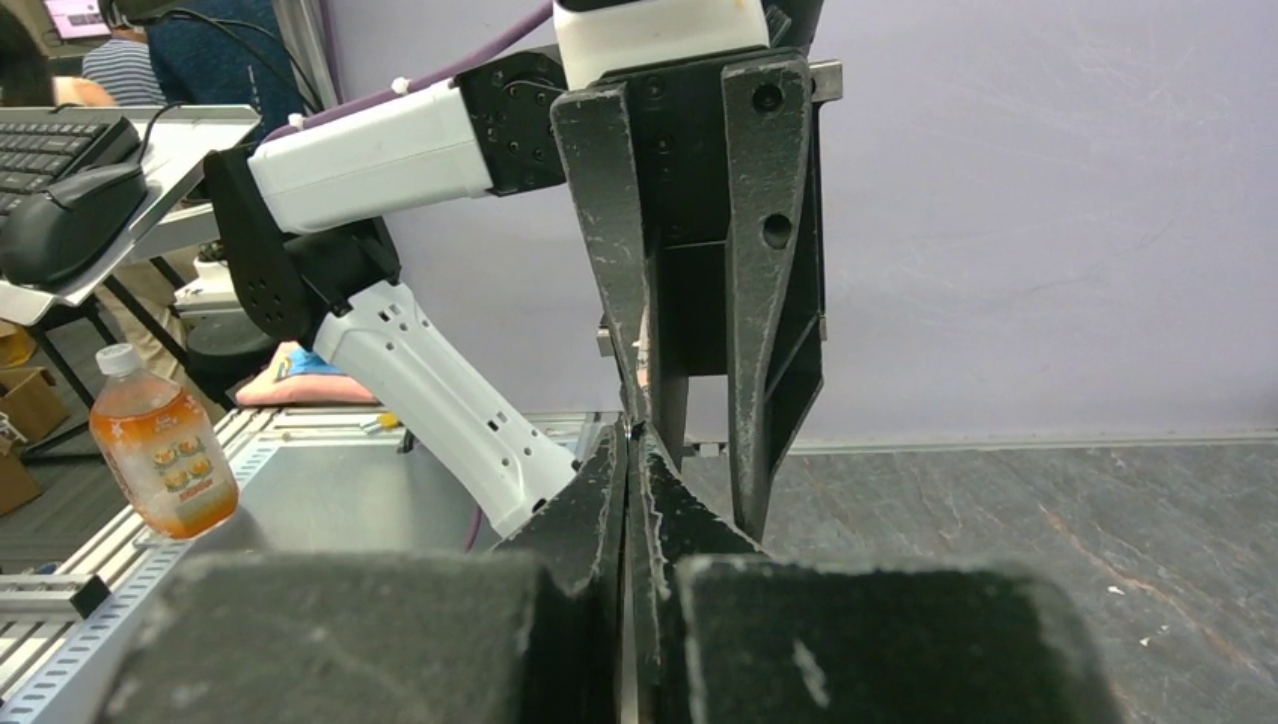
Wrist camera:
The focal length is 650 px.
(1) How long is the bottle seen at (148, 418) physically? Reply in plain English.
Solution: The overall length of the bottle seen at (148, 418) works out to 0.199 m.
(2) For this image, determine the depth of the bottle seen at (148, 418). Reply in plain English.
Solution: The scene depth at the bottle seen at (148, 418) is 0.591 m.
